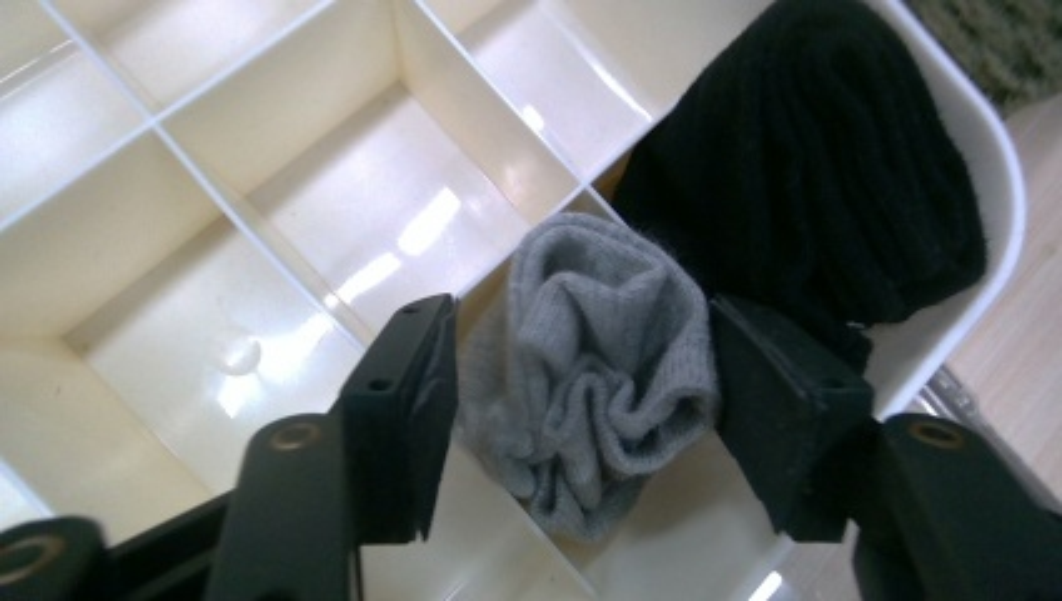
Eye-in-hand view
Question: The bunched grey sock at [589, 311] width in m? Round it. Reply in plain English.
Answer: I'd put it at 0.05 metres.

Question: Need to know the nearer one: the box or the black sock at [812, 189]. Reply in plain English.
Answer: The black sock, it seems.

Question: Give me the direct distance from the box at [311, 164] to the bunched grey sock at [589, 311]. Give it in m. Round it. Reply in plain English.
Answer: Roughly 0.11 metres in a straight line.

